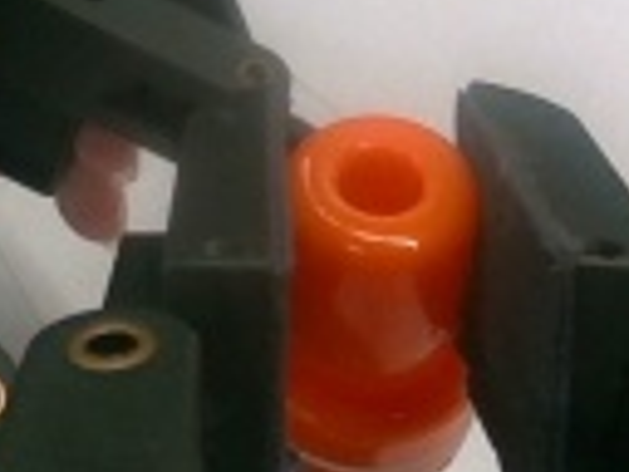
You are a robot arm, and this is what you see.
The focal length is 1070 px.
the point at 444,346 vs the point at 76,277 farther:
the point at 76,277
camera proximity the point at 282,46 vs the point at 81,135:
the point at 81,135
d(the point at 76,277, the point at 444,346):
0.164 meters
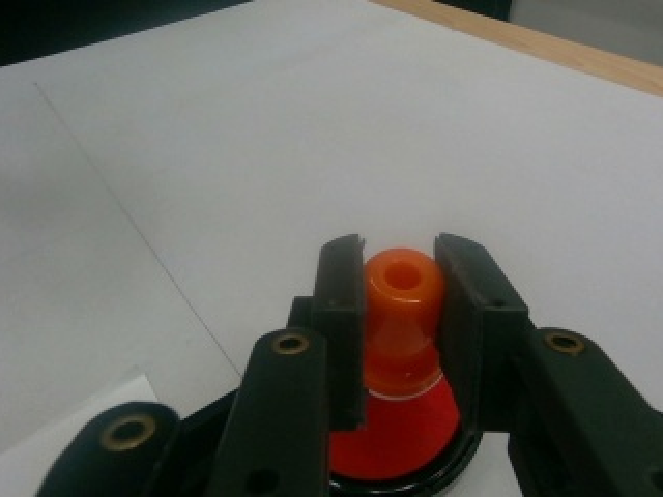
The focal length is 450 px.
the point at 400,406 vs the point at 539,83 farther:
the point at 539,83
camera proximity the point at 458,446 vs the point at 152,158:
the point at 458,446
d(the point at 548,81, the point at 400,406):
0.260 meters
